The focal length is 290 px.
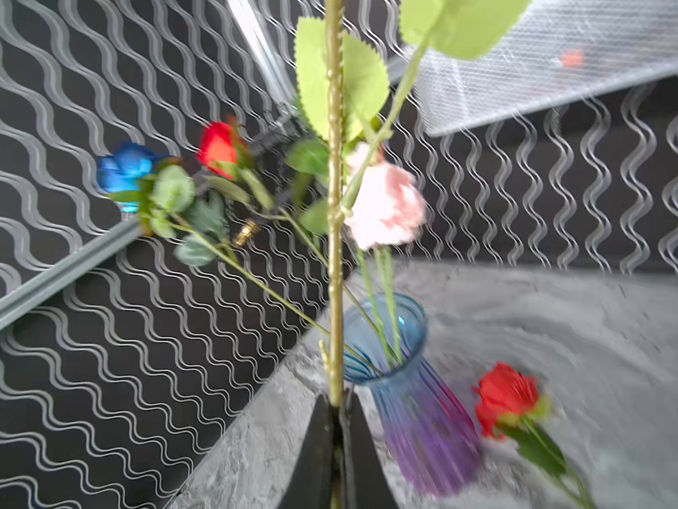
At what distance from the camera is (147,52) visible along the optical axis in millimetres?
481

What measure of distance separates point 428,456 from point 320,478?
31.1 cm

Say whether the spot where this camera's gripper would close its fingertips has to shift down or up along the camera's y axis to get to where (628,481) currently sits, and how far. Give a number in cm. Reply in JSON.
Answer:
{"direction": "down", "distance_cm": 15.9}

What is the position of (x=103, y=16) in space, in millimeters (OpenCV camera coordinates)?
(-375, -355, 438)

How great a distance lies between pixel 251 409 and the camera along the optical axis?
1.894 ft

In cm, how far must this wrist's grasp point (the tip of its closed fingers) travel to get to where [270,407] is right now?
53.5

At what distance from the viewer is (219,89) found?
1.877 feet

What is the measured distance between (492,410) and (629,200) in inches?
13.71

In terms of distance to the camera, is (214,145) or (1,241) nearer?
(214,145)

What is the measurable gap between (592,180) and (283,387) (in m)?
0.63

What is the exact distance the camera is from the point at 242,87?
0.61m

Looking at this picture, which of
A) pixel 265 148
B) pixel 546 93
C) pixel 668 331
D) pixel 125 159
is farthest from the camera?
pixel 265 148

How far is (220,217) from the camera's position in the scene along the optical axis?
27.2cm

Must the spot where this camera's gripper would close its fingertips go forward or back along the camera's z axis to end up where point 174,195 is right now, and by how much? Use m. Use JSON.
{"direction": "forward", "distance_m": 0.169}

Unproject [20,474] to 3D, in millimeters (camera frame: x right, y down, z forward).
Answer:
(-464, 301, 415)

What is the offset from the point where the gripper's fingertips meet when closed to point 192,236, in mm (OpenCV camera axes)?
(-142, -65, 183)

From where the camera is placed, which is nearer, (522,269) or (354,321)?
(354,321)

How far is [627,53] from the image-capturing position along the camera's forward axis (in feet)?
0.79

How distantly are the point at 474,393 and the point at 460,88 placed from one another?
38.3cm

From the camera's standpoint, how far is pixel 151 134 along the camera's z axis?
0.49 meters

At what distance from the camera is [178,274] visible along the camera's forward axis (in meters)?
0.54

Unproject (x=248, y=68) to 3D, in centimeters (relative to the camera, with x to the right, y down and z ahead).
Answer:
(-19.9, -38.3, 61.4)

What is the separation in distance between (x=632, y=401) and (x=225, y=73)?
804 millimetres

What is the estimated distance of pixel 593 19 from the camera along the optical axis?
24.7cm

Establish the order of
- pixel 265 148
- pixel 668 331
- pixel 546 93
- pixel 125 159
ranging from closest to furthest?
pixel 125 159 < pixel 546 93 < pixel 668 331 < pixel 265 148

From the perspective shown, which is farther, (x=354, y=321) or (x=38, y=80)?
(x=38, y=80)

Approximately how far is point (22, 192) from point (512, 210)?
0.78 m
